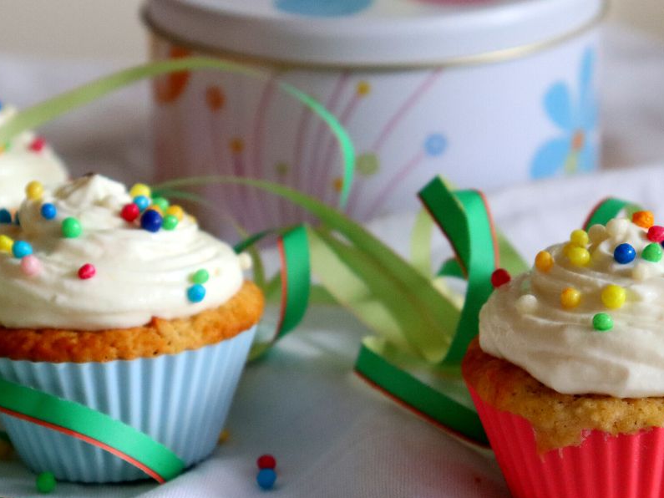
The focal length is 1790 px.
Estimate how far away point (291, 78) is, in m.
0.552
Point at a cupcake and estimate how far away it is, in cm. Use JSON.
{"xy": [626, 384], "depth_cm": 37.7}
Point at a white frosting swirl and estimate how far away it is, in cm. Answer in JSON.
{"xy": [641, 327], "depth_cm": 37.8}
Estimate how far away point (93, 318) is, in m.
0.414
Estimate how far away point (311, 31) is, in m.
0.545
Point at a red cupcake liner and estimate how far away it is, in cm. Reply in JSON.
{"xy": [629, 477], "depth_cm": 39.2}
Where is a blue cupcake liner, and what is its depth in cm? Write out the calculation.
Pixel: (130, 400)
Edges: (4, 426), (235, 387)
Apparent size = √((235 − 4)² + (426 − 387)²) = 234 px
Physical size ≈ 5.7 cm
Depth = focal length × physical size ÷ apparent size = 1790 × 5.7 ÷ 234 = 43.6 cm
